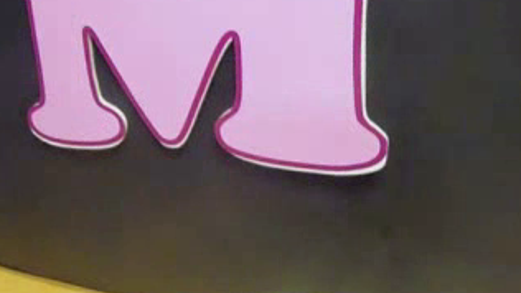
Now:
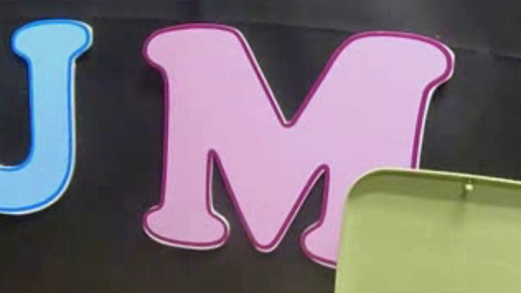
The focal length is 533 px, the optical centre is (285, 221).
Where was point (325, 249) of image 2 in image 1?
[247, 142]
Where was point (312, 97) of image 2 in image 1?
out of view
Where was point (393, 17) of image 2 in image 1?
out of view
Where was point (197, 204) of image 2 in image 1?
[82, 95]
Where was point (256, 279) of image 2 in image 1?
[171, 178]
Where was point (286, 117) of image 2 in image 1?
out of view
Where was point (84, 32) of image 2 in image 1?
out of view
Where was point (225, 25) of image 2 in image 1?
out of view
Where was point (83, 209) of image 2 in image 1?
out of view
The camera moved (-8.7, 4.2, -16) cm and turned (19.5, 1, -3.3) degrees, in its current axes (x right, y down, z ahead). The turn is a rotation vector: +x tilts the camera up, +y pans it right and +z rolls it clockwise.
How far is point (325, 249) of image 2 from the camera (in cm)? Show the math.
Same point in image 1: (247, 142)
Lens distortion: too large to triangulate
Depth by eye ≈ 62.9 cm
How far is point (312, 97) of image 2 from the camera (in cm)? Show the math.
Same point in image 1: out of view, so can't triangulate
Depth by eye ≈ 57.0 cm
